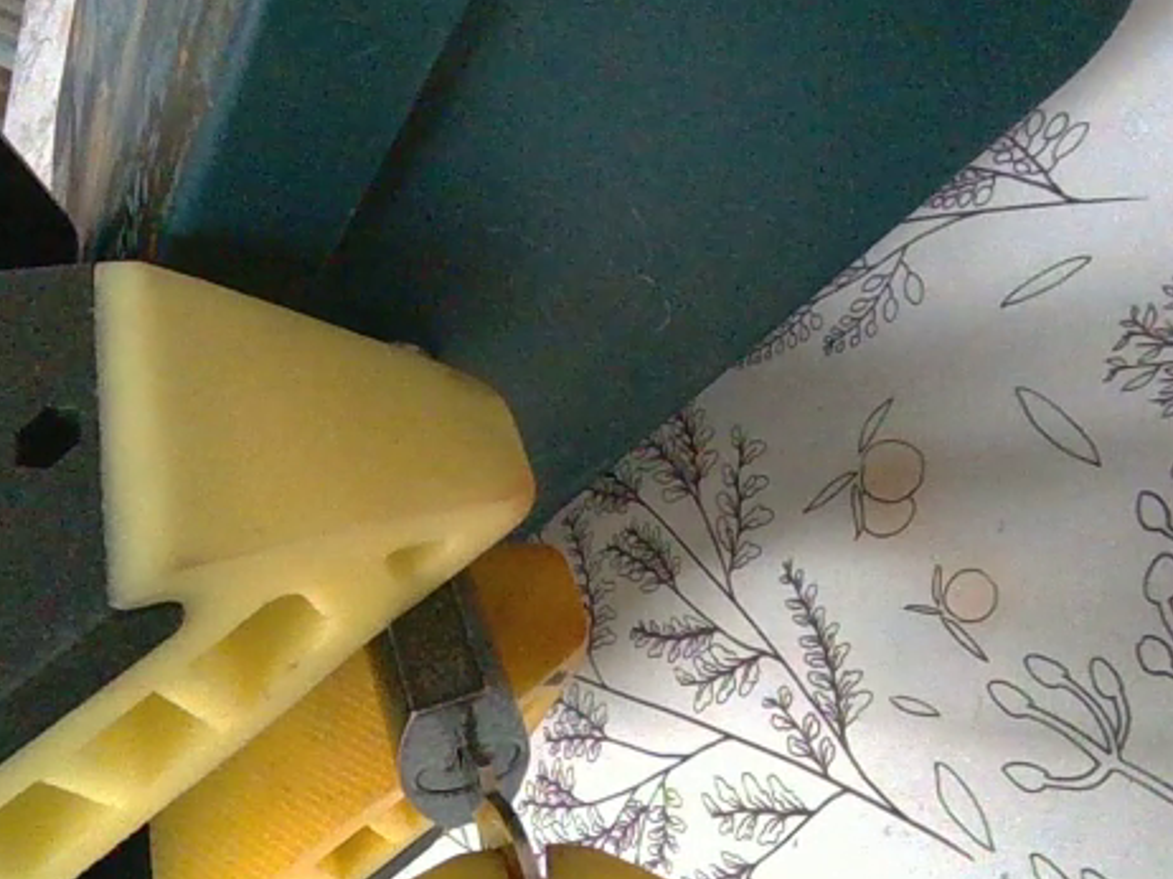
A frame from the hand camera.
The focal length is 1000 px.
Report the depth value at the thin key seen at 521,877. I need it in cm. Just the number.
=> 8.3
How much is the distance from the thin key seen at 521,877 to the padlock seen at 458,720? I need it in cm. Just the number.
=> 1.5
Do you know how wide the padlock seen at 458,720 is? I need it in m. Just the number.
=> 0.011
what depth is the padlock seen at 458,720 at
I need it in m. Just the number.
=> 0.091
